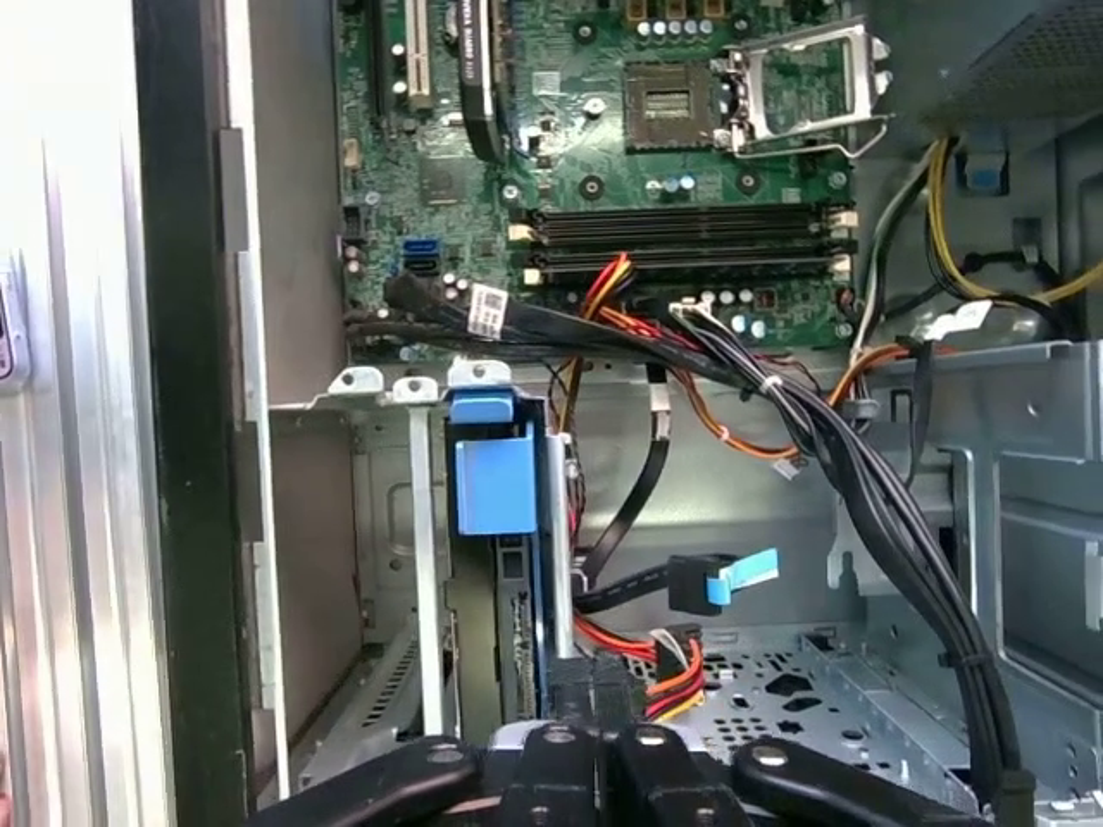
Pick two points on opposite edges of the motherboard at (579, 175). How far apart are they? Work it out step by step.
Actual size ≈ 24.3 cm
Opposite edges: (342, 175), (850, 175)
Apparent size = 850 - 342 = 508 px
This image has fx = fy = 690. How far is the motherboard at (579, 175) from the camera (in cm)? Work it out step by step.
Distance from the camera = focal length · actual size / apparent size = 690 · 24.3 / 508 = 33.0 cm
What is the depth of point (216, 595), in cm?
17.3
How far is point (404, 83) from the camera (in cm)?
31.8
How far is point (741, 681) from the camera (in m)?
0.30
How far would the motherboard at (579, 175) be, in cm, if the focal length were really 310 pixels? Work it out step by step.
Distance from the camera = focal length · actual size / apparent size = 310 · 24.3 / 508 = 14.8 cm
